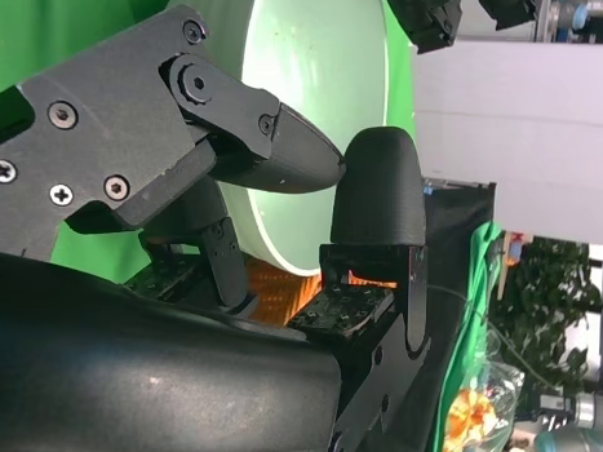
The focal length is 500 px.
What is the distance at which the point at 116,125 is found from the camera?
99mm

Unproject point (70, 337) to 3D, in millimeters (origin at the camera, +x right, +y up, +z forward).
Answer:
(-31, -15, 69)

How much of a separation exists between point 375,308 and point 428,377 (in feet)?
2.760

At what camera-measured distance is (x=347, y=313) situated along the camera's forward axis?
5.68 inches

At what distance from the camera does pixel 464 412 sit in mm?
894

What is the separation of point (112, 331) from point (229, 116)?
0.198 ft

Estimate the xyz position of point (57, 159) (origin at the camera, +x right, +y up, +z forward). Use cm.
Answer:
(-4.2, 1.1, 9.0)

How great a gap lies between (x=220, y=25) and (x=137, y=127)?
0.124m

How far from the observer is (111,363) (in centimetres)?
7.0

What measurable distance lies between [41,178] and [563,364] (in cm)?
450.6

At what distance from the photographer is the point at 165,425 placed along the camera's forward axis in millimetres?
74

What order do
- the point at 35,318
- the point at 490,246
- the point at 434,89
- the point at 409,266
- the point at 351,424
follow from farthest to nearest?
the point at 434,89
the point at 490,246
the point at 409,266
the point at 351,424
the point at 35,318

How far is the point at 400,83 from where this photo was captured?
0.669m

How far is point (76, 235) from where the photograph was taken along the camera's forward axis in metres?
0.261

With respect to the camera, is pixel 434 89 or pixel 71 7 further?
pixel 434 89

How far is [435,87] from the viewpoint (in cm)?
246.9

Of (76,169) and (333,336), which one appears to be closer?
(76,169)

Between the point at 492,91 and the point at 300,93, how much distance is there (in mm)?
2259

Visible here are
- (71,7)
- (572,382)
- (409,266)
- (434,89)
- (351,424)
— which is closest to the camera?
(351,424)

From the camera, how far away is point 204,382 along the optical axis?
0.261ft

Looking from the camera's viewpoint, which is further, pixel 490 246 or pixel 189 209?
pixel 490 246

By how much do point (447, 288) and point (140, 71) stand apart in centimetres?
101.5

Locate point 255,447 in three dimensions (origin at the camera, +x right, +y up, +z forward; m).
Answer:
(-0.008, -0.038, 0.086)
